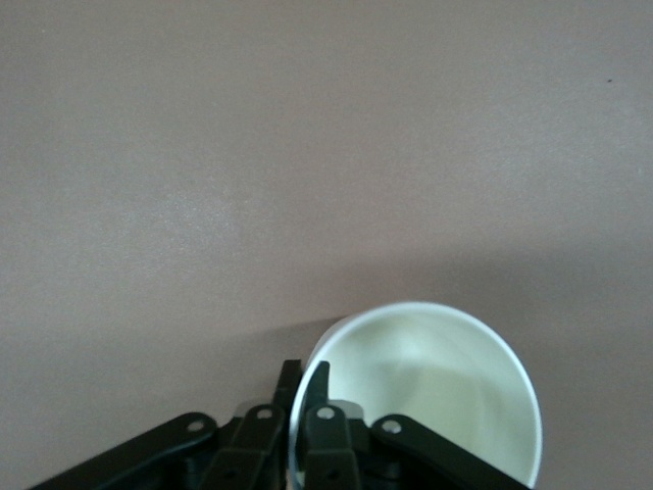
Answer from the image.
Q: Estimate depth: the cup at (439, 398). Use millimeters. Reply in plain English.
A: The depth is 184 mm.
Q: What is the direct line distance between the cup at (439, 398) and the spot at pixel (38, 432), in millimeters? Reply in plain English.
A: That's roughly 197 mm.
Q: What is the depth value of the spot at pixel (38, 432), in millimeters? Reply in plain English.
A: Roughly 195 mm from the viewpoint.
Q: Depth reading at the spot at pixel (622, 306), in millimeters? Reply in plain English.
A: The spot at pixel (622, 306) sits about 201 mm away.
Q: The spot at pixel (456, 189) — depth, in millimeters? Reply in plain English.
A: It's about 200 mm away.
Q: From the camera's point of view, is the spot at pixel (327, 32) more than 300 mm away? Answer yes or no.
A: No
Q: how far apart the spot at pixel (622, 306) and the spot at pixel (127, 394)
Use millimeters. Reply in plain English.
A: roughly 255 mm
